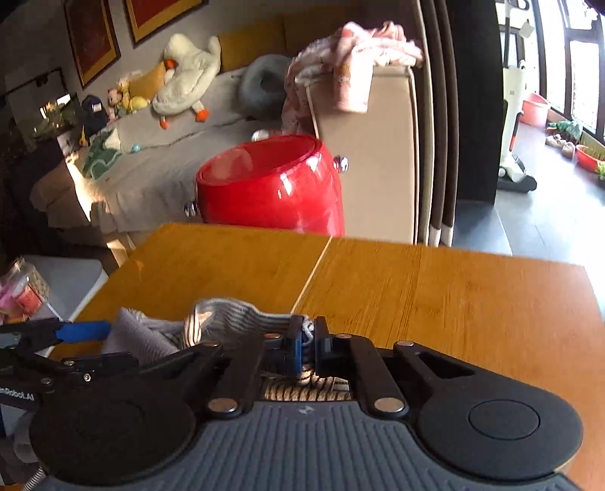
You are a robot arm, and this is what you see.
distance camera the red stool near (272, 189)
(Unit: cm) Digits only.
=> 39.0
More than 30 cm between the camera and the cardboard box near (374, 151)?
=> Yes.
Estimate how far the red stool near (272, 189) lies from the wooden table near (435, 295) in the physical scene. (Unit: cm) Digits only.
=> 26.9
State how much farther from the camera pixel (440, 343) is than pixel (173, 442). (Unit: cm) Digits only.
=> 13.0
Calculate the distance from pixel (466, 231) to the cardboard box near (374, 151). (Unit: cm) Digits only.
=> 65.4
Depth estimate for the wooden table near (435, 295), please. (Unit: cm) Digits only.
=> 20.3
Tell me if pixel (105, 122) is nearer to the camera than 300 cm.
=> Yes.
